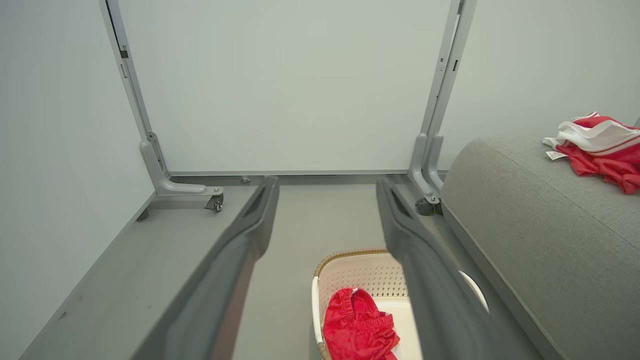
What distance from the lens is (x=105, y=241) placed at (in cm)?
57.8

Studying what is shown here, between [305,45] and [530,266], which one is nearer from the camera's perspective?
[530,266]

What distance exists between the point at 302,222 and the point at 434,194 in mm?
485

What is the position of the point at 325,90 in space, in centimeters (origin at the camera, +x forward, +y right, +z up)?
(81.3, 1.8, 27.4)

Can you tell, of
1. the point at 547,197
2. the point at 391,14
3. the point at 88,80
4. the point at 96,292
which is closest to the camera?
the point at 547,197

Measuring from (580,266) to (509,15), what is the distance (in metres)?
0.773

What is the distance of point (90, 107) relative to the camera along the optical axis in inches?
20.80

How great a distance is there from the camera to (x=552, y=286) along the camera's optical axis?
1.358 ft

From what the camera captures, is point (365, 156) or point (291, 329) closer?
point (291, 329)

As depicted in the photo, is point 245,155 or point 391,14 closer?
point 391,14

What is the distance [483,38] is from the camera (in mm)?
775

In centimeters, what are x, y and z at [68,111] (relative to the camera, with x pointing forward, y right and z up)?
(47.3, -51.4, 12.5)

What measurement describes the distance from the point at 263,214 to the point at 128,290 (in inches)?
28.97

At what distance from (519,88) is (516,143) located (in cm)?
44.1

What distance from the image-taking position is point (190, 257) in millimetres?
685

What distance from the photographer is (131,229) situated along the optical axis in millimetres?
763

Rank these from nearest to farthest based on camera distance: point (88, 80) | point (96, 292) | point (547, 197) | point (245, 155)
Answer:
point (547, 197)
point (88, 80)
point (96, 292)
point (245, 155)

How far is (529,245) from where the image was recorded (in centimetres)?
46.4

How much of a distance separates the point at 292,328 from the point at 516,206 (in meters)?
0.547

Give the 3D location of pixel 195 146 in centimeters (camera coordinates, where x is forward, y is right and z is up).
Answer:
(86.7, -44.2, 9.4)

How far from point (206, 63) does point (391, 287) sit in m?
0.812

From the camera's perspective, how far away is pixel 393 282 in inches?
22.57

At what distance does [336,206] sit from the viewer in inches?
35.52
